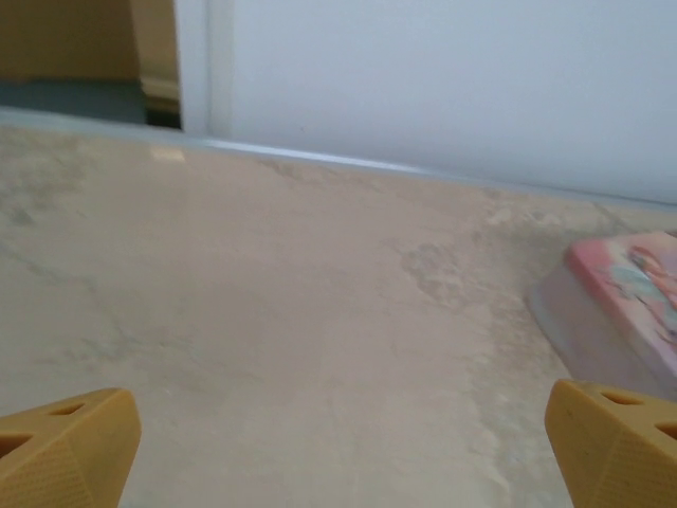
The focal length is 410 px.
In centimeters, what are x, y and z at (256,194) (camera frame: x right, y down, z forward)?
(-8.4, -6.2, 44.9)

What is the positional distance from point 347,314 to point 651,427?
0.306 m

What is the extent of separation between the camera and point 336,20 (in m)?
0.469

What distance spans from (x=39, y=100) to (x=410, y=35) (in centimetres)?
175.7

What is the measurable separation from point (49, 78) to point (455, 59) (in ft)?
6.221

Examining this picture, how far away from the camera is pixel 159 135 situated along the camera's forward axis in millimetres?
478

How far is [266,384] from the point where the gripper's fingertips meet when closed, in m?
0.236

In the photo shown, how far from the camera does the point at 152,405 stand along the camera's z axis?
0.287 metres

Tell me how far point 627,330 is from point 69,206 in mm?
494

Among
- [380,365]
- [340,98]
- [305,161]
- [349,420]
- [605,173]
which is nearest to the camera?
[349,420]

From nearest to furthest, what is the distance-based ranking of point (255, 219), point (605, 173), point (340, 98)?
point (255, 219) < point (340, 98) < point (605, 173)

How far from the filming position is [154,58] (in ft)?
1.618

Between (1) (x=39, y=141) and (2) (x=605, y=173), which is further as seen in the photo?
(2) (x=605, y=173)

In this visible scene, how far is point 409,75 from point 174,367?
17.15 inches

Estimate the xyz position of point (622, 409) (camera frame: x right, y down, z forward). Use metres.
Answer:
(0.053, 0.029, 0.075)

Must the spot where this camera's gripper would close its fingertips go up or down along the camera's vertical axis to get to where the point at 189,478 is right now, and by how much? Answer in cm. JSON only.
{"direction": "down", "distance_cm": 11.2}

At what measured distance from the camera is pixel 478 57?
1.669 ft

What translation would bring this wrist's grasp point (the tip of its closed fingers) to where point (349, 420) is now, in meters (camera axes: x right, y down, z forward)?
(0.011, 0.093, 0.215)

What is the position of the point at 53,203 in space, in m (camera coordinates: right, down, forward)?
(-0.263, -0.045, 0.383)

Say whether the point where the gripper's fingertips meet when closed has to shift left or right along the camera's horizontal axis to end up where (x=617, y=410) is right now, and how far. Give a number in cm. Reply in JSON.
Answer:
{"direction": "right", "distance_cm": 5.1}

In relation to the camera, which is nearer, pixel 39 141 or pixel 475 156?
pixel 39 141

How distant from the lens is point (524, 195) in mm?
554

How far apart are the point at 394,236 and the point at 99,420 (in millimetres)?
387

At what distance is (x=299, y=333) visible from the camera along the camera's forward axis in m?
0.348

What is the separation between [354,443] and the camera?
298mm

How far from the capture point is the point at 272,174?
0.475 m
